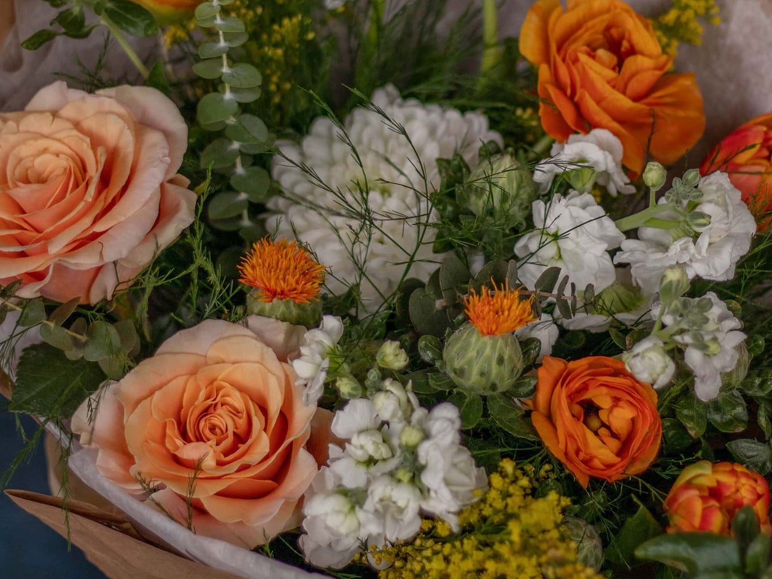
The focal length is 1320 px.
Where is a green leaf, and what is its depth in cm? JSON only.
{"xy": [692, 552], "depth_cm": 39.6}
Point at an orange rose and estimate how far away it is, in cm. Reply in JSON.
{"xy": [212, 430], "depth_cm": 43.6}
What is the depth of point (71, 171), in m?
0.449
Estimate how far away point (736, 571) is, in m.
0.394
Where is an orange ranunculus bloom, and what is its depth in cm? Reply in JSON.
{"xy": [609, 78], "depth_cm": 49.9}
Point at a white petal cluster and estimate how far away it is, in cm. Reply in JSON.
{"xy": [372, 189], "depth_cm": 50.2}
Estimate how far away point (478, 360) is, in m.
0.419
